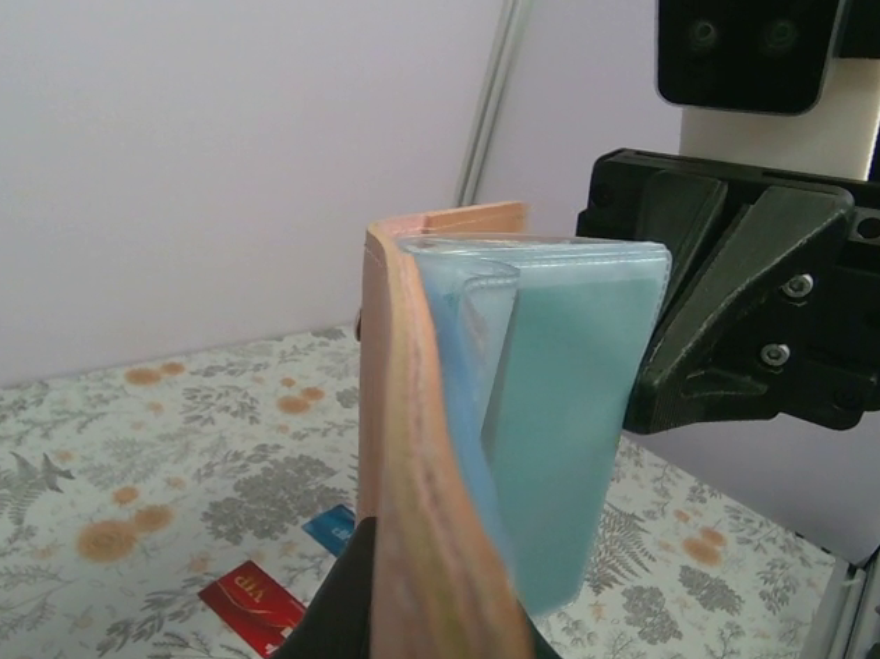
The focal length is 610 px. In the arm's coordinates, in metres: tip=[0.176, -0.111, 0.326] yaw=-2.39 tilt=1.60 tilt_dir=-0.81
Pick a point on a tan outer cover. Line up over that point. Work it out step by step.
Tan outer cover: at (445, 613)
Where the gripper would land: (417, 550)
Offset right in the image ≈ -0.001 m
Offset up in the image ≈ -0.025 m
Image right, in the arm's axes = (cos(yaw), sin(yaw)) = (cos(-2.39), sin(-2.39)) = (-0.731, -0.683)
Image up, in the arm's axes = (-sin(yaw), cos(yaw)) = (0.683, -0.731)
Move = offset right × image right + offset up × image up = -0.001 × (-0.731, -0.683) + (-0.025) × (0.683, -0.731) = (-0.016, 0.019) m
New position = tip + move = (0.176, -0.111) + (-0.016, 0.019) = (0.160, -0.092) m
Length of the move = √((-0.016)² + 0.019²) = 0.025 m
Lined up already (within 0.02 m)? 0.025 ≥ 0.02, so no
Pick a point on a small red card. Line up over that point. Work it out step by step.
Small red card: at (248, 599)
Where the gripper would land: (417, 550)
Offset right in the image ≈ -0.064 m
Offset up in the image ≈ 0.272 m (as if seen from straight overhead; perspective puts the point's pixel below the landing spot)
Image right, in the arm's axes = (cos(yaw), sin(yaw)) = (cos(-2.39), sin(-2.39)) = (-0.731, -0.683)
Image up, in the arm's axes = (-sin(yaw), cos(yaw)) = (0.683, -0.731)
Move = offset right × image right + offset up × image up = -0.064 × (-0.731, -0.683) + 0.272 × (0.683, -0.731) = (0.233, -0.155) m
New position = tip + move = (0.176, -0.111) + (0.233, -0.155) = (0.409, -0.266) m
Length of the move = √(0.233² + (-0.155)²) = 0.280 m
Lined up already (within 0.02 m)? 0.280 ≥ 0.02, so no
